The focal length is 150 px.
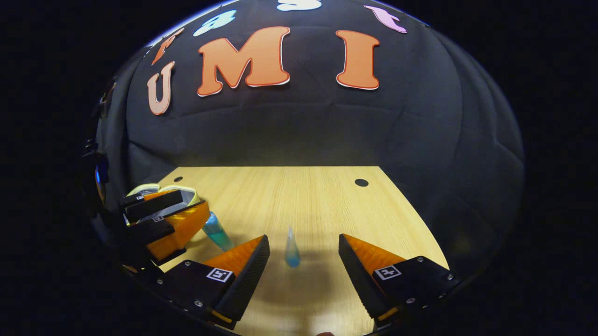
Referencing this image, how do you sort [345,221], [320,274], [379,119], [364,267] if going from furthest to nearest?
[379,119], [345,221], [320,274], [364,267]

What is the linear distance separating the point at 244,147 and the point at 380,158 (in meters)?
0.590

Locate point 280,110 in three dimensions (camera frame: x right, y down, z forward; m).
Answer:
(-0.069, -0.245, 0.483)

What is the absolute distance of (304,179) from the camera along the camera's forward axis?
21.53 inches

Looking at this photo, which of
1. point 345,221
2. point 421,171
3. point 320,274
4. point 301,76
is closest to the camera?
point 320,274

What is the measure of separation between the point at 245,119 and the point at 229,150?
0.183 metres

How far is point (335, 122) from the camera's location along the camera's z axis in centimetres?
50.9

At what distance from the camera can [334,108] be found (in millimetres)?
473

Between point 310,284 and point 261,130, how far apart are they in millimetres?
557

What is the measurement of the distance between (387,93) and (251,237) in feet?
2.221

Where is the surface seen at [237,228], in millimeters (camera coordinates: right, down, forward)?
(-160, 165, 336)

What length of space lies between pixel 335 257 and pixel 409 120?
0.620m

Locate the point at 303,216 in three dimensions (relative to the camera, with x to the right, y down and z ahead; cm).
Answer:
(1.1, 13.3, 37.8)

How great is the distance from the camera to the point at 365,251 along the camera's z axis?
102mm

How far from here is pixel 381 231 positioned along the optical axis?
1.008 ft

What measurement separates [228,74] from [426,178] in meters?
1.004

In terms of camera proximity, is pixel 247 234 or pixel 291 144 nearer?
pixel 247 234

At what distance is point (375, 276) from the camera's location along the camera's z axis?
0.205 feet

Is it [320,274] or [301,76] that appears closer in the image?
[320,274]

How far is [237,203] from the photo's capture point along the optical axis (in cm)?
42.9

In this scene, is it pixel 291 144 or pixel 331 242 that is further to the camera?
pixel 291 144

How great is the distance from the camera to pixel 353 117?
49.1cm

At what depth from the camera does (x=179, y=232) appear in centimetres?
12.0
